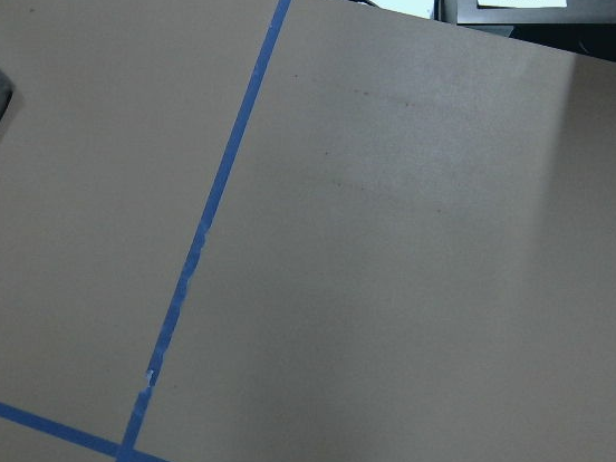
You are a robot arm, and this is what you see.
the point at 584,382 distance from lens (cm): 37.6
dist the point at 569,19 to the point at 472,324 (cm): 29.4
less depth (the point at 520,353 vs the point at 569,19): point at 520,353
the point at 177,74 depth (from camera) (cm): 44.1
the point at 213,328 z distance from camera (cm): 39.7
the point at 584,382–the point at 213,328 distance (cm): 27.8
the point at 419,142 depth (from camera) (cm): 41.7
